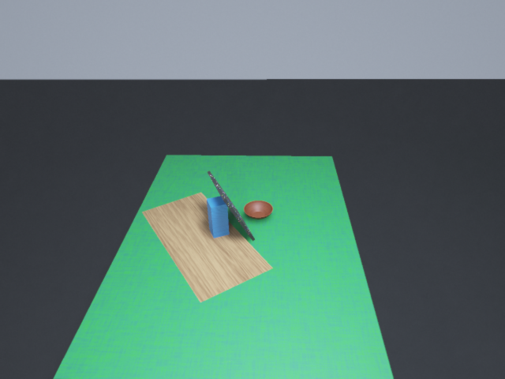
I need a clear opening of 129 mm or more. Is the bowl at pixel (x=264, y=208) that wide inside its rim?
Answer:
No.
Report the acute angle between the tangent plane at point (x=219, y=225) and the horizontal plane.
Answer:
About 90°.
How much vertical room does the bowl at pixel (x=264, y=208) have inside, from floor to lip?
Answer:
About 24 mm.
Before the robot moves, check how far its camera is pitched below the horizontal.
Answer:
About 33°.
